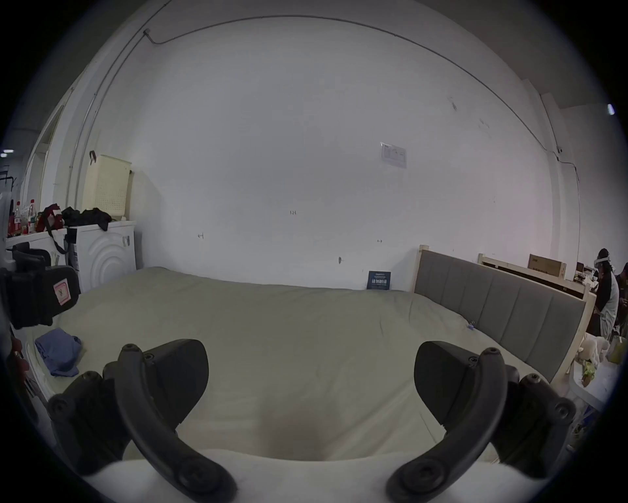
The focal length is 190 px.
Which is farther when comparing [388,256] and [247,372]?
[388,256]

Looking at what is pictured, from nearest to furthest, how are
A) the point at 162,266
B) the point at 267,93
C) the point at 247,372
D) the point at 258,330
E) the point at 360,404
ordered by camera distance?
1. the point at 360,404
2. the point at 247,372
3. the point at 258,330
4. the point at 267,93
5. the point at 162,266

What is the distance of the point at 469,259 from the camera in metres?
1.347

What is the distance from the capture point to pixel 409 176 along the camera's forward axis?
46.94 inches

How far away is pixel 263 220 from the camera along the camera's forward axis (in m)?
1.161

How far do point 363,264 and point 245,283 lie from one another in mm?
791

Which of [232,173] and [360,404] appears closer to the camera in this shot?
[360,404]

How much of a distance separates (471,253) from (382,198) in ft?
3.565

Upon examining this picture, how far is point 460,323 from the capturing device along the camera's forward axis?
651 millimetres

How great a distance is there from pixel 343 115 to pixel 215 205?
1.106 meters

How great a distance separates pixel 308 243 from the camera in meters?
1.206

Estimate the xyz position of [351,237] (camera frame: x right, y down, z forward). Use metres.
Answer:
(0.249, -0.099, 1.224)

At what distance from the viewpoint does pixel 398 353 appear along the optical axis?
53.4 centimetres

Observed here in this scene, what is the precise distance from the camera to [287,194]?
115.1 cm

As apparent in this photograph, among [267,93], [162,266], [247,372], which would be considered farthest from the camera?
[162,266]

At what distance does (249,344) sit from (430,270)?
3.623 ft

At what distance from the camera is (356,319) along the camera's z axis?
0.782 meters

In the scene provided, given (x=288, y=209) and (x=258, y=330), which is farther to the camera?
(x=288, y=209)

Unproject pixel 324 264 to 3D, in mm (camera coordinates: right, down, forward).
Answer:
(68, 80, 1233)

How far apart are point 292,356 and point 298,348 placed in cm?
4.3

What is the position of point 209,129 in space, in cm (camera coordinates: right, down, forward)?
(-76.5, -89.3, 103.0)

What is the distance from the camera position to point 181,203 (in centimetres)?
109.4

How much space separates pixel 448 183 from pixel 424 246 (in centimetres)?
61.7
